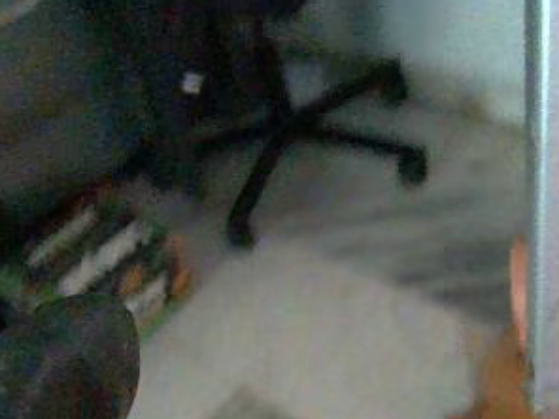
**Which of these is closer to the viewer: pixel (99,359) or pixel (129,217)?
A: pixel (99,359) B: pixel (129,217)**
A: pixel (99,359)

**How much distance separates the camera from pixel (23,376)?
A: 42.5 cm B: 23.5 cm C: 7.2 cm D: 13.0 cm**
C: 7.2 cm

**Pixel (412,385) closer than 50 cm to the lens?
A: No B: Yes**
A: No

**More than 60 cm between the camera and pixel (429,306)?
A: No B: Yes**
B: Yes

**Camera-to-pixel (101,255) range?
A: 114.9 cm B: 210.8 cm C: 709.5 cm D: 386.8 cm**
A: 114.9 cm

